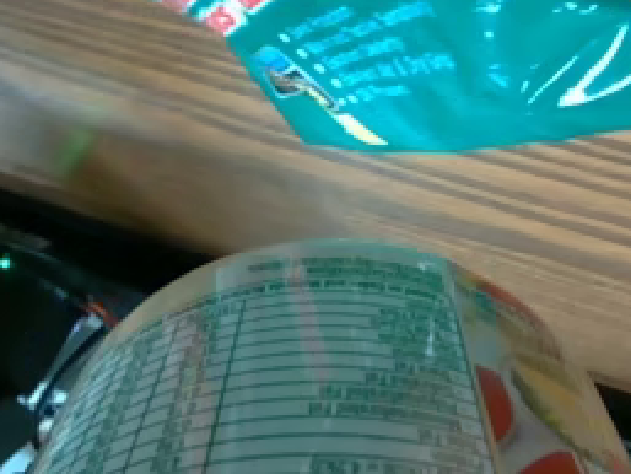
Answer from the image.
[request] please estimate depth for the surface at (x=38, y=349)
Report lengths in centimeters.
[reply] about 38.9 cm
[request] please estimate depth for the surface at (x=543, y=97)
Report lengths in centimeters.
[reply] about 11.5 cm
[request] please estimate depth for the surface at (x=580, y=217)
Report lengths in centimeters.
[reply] about 23.1 cm
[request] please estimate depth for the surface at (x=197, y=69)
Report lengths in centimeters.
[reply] about 25.2 cm
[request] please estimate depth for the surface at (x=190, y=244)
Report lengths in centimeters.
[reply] about 38.3 cm
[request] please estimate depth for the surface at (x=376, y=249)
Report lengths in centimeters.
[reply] about 9.3 cm
